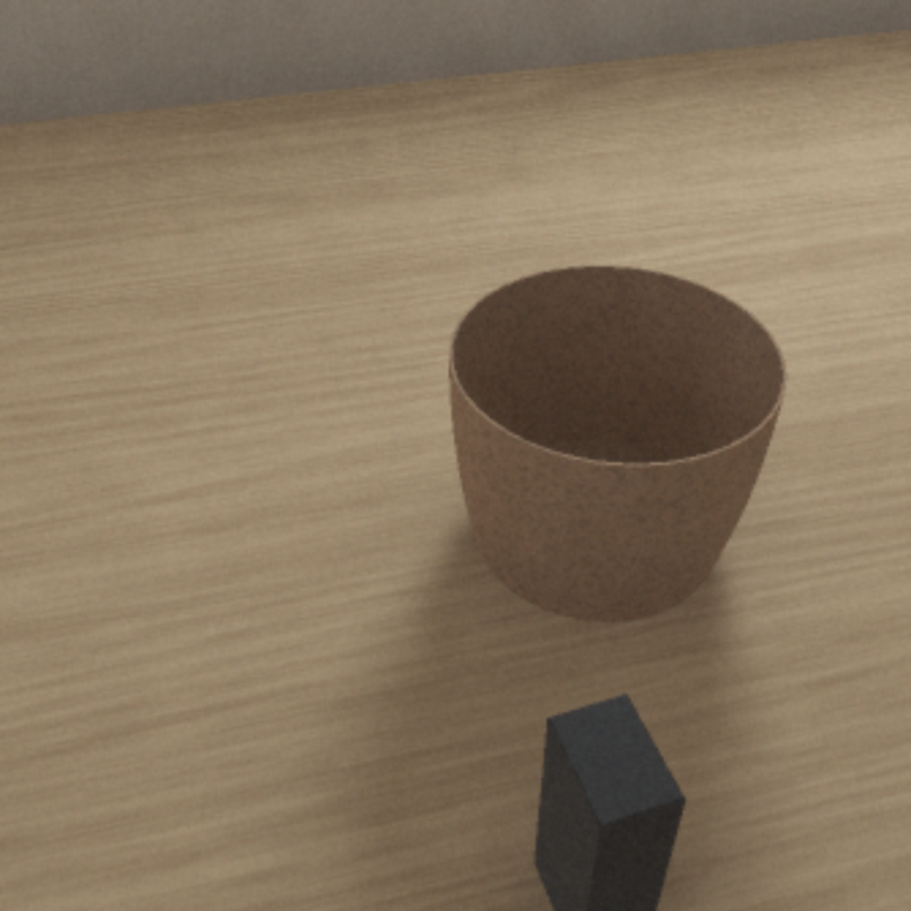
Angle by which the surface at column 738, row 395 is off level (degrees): 85
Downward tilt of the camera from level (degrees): 42
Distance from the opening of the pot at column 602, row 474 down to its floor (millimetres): 116
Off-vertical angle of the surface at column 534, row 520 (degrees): 5
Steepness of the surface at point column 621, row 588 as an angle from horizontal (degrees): 80
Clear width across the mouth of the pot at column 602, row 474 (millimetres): 159
